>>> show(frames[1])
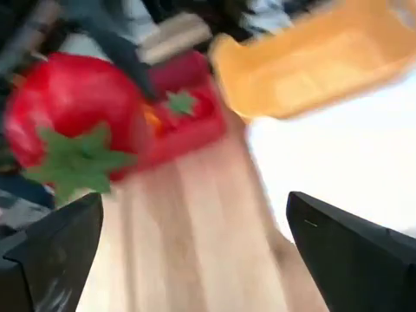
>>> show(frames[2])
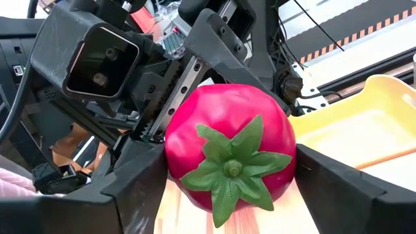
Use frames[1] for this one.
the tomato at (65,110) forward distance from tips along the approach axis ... 1.0 cm
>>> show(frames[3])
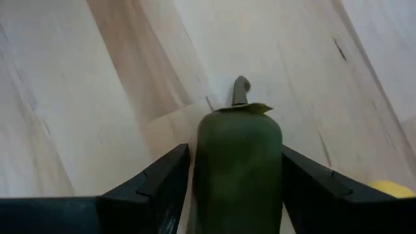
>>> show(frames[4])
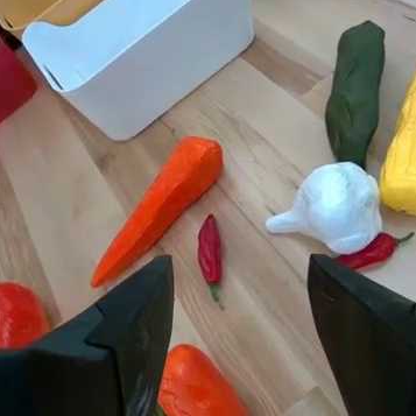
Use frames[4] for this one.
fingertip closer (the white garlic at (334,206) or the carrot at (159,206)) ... the white garlic
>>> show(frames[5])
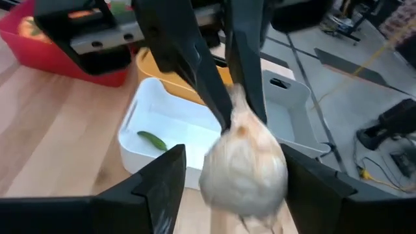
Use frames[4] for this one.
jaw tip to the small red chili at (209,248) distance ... 16.4 cm
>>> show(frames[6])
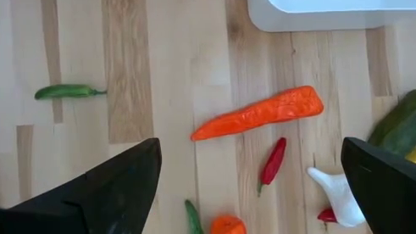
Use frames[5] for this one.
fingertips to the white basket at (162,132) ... 28.3 cm
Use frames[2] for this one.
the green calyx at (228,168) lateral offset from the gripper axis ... left by 0.3 cm
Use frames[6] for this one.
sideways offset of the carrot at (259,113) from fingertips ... right by 2.4 cm
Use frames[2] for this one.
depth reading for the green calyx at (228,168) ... 8.2 cm
